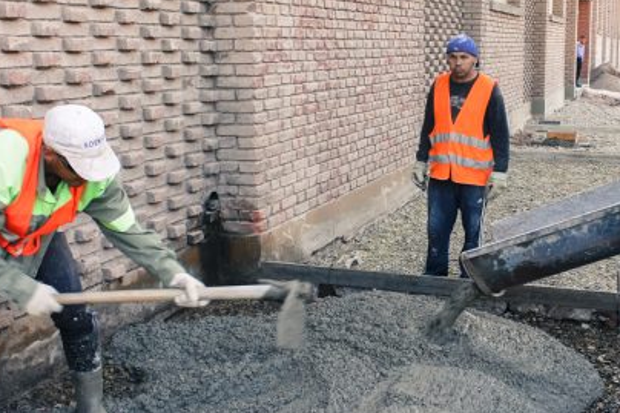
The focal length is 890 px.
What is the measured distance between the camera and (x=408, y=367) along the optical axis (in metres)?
4.41

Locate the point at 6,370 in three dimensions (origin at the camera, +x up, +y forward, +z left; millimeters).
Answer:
(-782, 4421, 1435)

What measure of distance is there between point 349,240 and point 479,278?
399 centimetres

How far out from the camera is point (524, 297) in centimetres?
560

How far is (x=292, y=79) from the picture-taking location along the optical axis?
6679mm

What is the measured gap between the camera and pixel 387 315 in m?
5.16

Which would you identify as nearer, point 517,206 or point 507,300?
point 507,300

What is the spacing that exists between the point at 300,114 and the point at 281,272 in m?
1.39

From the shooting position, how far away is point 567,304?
549 cm

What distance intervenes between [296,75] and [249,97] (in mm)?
755

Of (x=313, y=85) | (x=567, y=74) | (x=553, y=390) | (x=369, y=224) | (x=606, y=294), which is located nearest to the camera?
(x=553, y=390)

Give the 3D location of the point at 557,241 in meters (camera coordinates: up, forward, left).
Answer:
(-0.15, 3.78, -1.07)

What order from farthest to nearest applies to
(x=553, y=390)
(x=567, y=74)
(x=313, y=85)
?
1. (x=567, y=74)
2. (x=313, y=85)
3. (x=553, y=390)

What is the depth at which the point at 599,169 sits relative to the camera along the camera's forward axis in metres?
12.2

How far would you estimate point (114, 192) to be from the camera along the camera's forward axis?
152 inches

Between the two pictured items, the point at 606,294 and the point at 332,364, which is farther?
the point at 606,294

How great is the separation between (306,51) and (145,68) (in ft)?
5.83

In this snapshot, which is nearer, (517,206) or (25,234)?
(25,234)

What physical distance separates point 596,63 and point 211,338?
1478 inches

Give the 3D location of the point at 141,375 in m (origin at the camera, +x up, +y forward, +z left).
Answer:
(-0.88, 4.79, 0.87)

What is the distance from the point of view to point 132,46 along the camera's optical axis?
5.26 meters

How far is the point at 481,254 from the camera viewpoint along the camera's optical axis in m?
4.00

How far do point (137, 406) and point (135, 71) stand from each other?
2.01 meters
